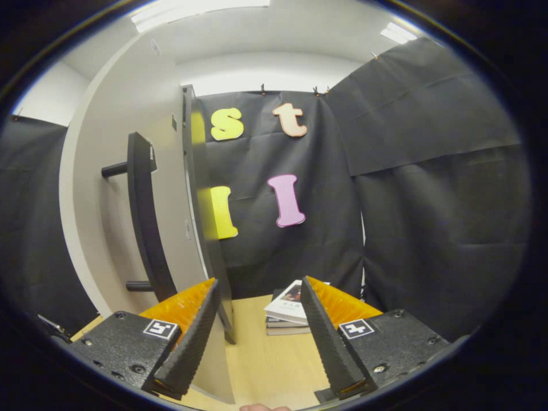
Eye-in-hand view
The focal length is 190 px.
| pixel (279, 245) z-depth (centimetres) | 97.3 |
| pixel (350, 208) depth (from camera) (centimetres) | 100.9 |
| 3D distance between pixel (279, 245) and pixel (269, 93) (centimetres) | 111.7 |
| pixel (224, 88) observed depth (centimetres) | 100.3 |
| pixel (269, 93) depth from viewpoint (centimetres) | 103.7 |
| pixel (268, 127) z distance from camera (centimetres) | 101.5 |
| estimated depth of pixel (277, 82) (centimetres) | 107.1 |
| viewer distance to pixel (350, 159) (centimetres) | 99.7 |
